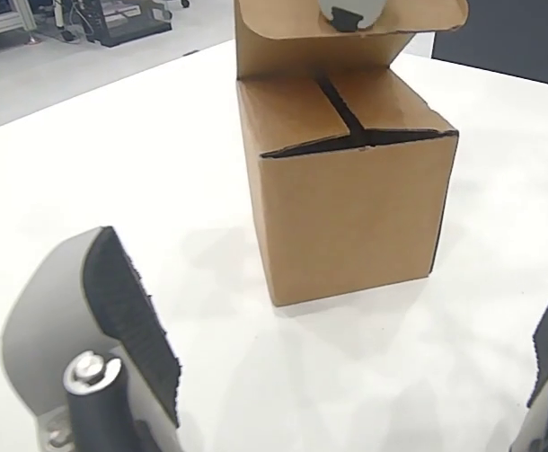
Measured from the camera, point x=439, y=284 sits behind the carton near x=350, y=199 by 0.033m.
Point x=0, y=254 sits 0.261m from the camera.
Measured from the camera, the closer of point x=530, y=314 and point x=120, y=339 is point x=120, y=339.
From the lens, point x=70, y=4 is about 2.974m away.
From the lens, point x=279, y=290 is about 0.203m away.
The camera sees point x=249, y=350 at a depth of 0.191m.
